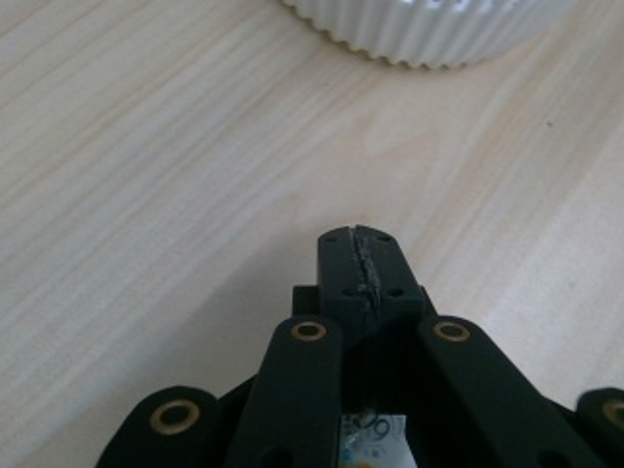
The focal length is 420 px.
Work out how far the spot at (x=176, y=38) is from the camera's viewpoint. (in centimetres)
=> 14.9 centimetres
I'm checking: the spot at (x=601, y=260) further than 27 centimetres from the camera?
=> no
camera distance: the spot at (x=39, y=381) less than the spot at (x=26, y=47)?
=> yes
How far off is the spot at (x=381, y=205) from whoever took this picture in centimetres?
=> 13.9 centimetres
